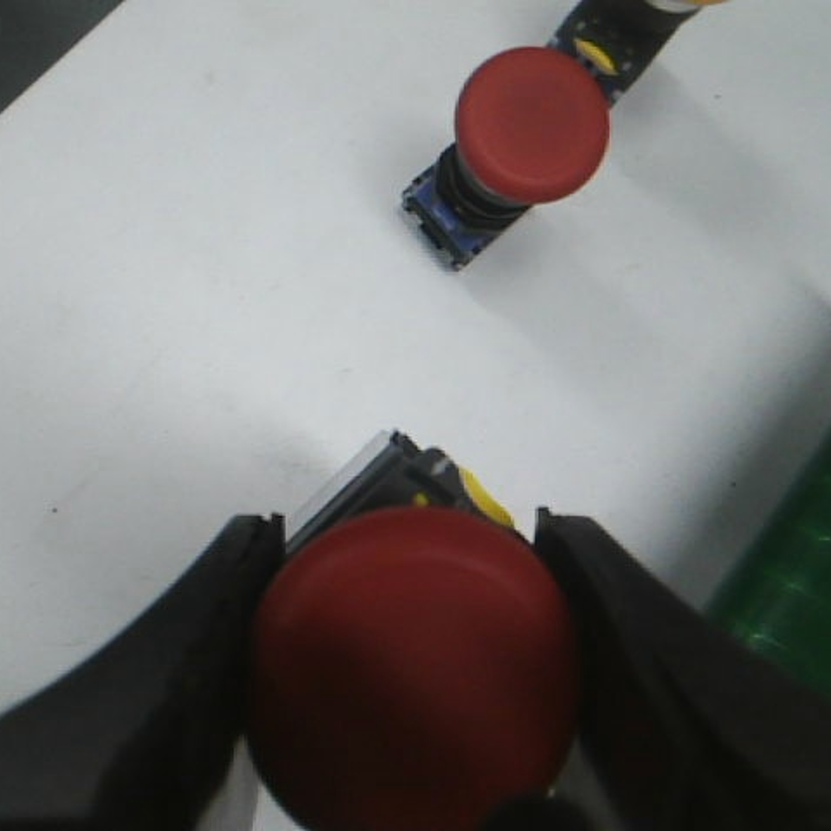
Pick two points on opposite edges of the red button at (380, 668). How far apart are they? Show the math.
True span ≈ 3.7 cm
Endpoints: (253, 668), (575, 668)
Apparent span = 575 - 253 = 322 px
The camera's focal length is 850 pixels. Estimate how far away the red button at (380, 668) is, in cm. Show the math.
Depth = focal length · true span / apparent span = 850 · 3.7 / 322 = 9.8 cm
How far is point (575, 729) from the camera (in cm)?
9.9
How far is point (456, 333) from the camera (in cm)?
27.3
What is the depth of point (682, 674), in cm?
7.9
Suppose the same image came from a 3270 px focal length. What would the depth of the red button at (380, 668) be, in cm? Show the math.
Depth = focal length · true span / apparent span = 3270 · 3.7 / 322 = 37.6 cm
